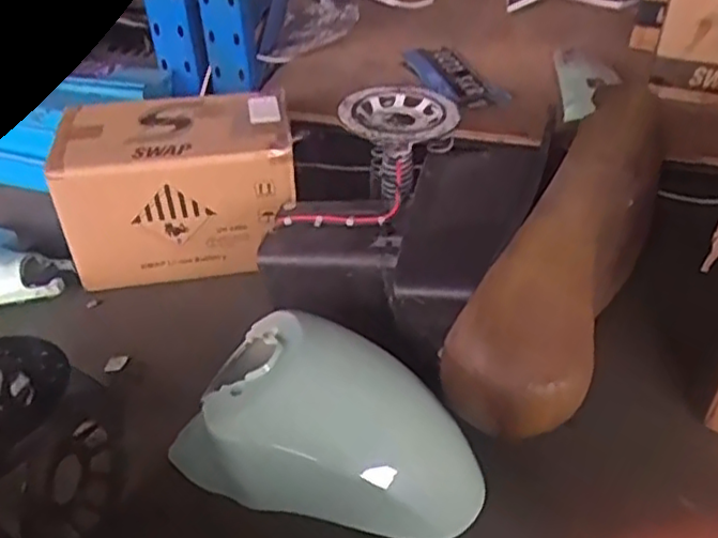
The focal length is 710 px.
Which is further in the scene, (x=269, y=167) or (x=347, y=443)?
(x=269, y=167)

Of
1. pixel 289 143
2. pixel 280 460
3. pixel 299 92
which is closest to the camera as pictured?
pixel 280 460

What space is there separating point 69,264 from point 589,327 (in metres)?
0.861

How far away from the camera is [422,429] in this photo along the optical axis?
0.869 meters

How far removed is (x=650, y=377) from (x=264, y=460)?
474 mm

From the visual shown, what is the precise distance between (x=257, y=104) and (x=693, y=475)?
2.817 feet

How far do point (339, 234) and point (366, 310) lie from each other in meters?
0.114

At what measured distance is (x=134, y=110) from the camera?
46.14 inches

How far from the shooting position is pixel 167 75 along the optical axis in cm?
138.8

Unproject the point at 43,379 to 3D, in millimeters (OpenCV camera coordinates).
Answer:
(-296, 104, 670)

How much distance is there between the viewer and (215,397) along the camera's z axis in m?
0.847

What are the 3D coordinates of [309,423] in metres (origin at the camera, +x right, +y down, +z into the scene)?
(-0.057, 0.177, 0.816)

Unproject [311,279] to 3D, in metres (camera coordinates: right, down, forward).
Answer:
(-0.067, 0.015, 1.019)

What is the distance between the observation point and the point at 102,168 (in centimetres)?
107.5

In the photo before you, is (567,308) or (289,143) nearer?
(567,308)

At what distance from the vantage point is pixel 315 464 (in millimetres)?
819

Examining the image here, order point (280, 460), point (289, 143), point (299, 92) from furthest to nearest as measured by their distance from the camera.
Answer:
point (299, 92), point (289, 143), point (280, 460)

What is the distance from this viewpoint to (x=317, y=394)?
0.816m

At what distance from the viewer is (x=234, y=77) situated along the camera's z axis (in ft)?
4.443

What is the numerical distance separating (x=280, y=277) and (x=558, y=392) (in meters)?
0.417

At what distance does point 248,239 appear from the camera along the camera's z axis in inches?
46.39

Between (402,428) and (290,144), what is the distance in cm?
47.0
